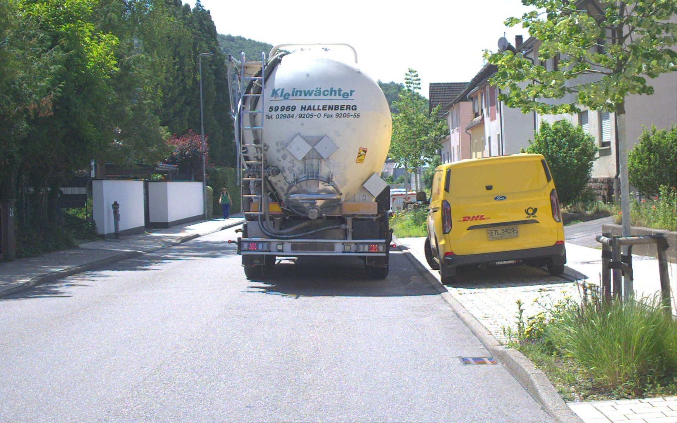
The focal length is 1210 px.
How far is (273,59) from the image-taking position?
18655mm

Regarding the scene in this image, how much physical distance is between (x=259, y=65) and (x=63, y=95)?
6542 millimetres

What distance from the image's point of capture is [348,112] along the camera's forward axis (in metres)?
18.4

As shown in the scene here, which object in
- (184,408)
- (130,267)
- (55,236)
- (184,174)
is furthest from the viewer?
(184,174)

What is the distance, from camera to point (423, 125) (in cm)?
3946

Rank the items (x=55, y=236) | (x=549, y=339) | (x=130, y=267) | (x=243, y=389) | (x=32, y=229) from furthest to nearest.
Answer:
(x=55, y=236) > (x=32, y=229) > (x=130, y=267) > (x=549, y=339) > (x=243, y=389)

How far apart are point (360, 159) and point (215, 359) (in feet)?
25.8

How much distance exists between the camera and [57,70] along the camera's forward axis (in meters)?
22.9

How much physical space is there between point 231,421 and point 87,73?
19.5 metres

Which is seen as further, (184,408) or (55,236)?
(55,236)

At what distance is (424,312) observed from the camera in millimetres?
15407

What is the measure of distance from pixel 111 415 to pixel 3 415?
74 cm

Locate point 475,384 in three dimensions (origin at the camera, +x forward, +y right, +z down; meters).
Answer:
(9.69, 1.12, 1.41)

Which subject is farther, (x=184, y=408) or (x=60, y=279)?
(x=60, y=279)

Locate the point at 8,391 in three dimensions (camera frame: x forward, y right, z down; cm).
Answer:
(931, -253, 141)

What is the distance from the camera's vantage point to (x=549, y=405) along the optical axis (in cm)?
845

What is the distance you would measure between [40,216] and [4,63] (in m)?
8.43

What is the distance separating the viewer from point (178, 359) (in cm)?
1089

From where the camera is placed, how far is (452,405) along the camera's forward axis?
8638 mm

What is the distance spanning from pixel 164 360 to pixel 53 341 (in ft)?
6.15

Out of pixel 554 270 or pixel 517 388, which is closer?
pixel 517 388

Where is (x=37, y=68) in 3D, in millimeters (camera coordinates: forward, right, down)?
(21696, -5360, -2473)

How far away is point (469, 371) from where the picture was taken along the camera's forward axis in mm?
10225
